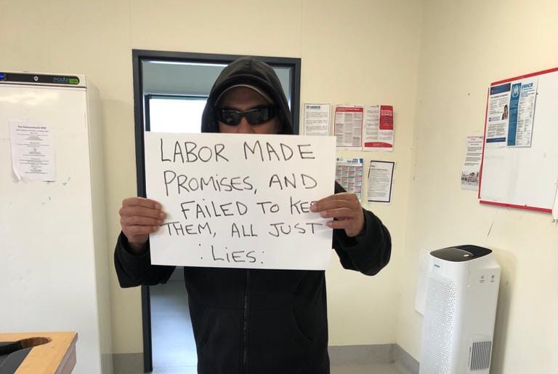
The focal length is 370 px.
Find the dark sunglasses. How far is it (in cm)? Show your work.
Position in the image: (248, 115)
Opposite edges: (217, 116), (276, 113)
Size in the image = sqrt((276 - 217)^2 + (116 - 113)^2) = 59 px
Real size: about 16.9 cm
Depth = focal length * real size / size in the image = 370 * 16.9 / 59 = 106.0 cm
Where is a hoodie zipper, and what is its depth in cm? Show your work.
Position in the image: (245, 324)
Opposite edges: (243, 373), (247, 270)
Size in the image = sqrt((247 - 243)^2 + (373 - 270)^2) = 103 px
Real size: about 27.9 cm
Depth = focal length * real size / size in the image = 370 * 27.9 / 103 = 100.2 cm
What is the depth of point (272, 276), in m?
1.026
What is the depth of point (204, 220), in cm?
97.2
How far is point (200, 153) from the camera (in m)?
0.955
